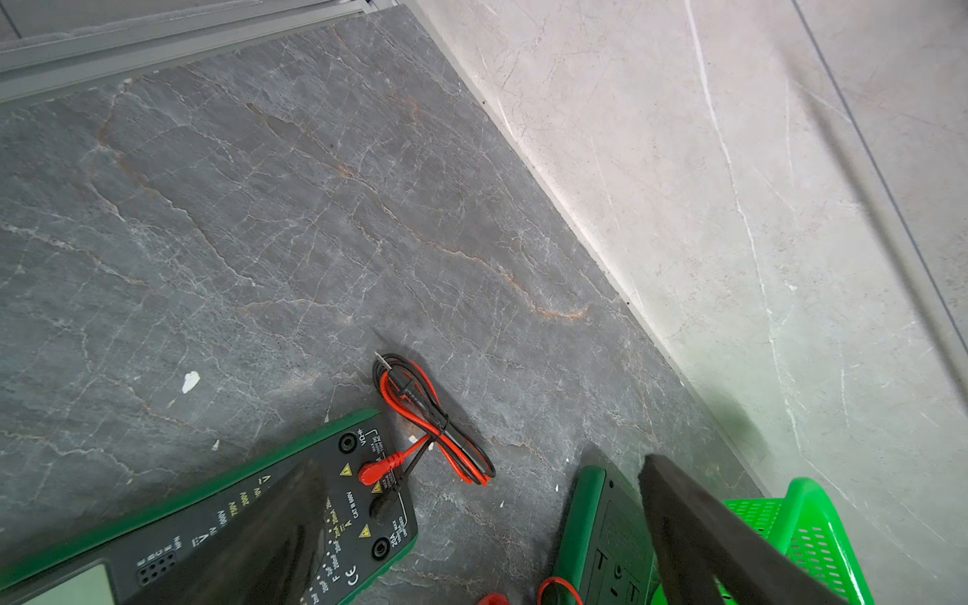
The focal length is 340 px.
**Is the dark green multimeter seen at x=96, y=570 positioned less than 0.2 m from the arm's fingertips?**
Yes.

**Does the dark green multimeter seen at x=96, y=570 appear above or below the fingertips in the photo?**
Below.

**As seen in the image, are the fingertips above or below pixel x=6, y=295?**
Below.

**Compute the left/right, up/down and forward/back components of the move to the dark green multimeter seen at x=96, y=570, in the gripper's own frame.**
0.150 m to the left / 0.062 m down / 0.009 m forward.

